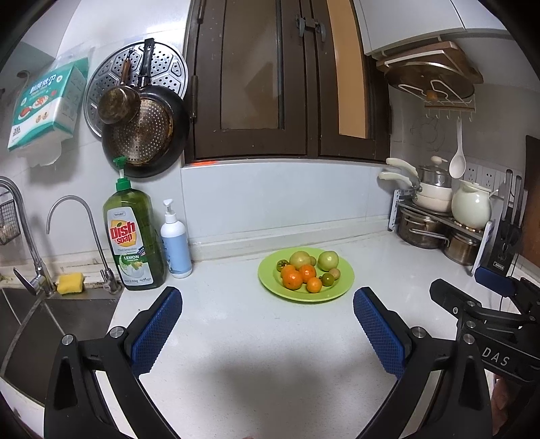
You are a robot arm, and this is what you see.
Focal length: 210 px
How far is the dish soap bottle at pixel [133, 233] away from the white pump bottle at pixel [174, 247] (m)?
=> approx. 0.102 m
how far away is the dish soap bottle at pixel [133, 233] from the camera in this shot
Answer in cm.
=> approx. 35.5 cm
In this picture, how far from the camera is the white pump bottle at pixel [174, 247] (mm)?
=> approx. 428 mm
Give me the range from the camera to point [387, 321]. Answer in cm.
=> approx. 7.5 cm
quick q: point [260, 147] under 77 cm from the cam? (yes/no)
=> yes
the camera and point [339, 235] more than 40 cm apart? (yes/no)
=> yes
